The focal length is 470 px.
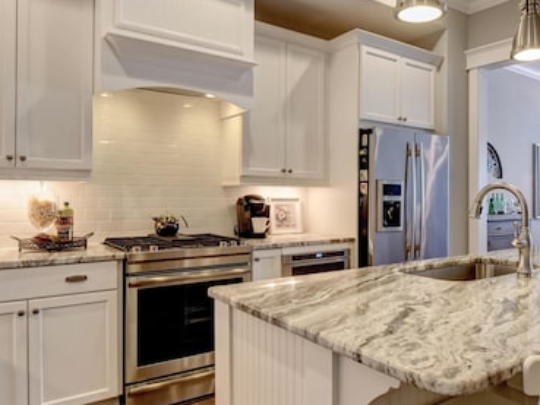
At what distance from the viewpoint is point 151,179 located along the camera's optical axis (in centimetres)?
334

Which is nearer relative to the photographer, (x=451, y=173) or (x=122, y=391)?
(x=122, y=391)

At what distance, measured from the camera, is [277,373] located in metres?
1.38

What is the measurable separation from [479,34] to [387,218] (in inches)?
70.6

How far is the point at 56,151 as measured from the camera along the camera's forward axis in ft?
9.02

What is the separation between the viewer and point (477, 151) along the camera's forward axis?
3774 millimetres

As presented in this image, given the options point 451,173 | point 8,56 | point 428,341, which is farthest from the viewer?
point 451,173

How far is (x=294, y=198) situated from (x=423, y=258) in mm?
1140

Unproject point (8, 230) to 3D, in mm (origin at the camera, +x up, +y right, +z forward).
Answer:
(-159, -1452, 2932)

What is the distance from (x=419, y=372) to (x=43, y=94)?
2517 millimetres

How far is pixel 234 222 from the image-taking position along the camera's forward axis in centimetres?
365

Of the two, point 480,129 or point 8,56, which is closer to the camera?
point 8,56

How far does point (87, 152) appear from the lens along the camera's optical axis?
2.81m

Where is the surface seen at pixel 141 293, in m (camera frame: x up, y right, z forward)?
(-0.49, -0.68, 2.69)

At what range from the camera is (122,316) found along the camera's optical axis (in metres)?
2.67

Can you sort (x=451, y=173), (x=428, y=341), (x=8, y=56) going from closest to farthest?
(x=428, y=341), (x=8, y=56), (x=451, y=173)

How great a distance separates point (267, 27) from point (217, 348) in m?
2.38

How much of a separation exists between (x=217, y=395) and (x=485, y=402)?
3.02 ft

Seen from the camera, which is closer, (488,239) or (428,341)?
(428,341)

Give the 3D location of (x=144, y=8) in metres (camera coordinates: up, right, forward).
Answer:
(1.06, -0.66, 2.70)

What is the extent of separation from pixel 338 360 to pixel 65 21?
2445mm

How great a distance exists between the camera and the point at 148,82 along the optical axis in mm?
2833

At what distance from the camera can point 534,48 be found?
176 centimetres
